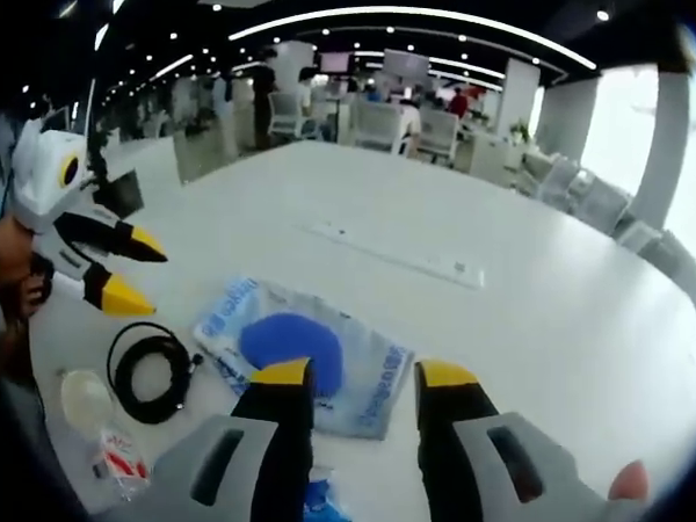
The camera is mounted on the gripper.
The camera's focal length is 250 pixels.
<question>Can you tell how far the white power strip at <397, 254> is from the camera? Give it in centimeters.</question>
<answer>37.2 cm.</answer>
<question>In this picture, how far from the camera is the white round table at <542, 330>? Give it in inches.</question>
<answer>10.0 in.</answer>
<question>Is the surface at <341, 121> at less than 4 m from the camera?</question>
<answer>Yes.</answer>
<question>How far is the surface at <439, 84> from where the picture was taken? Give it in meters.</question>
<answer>4.003 m.</answer>
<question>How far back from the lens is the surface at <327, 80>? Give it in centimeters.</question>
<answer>273.4 cm.</answer>
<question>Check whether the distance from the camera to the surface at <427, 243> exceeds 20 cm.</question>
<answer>Yes.</answer>
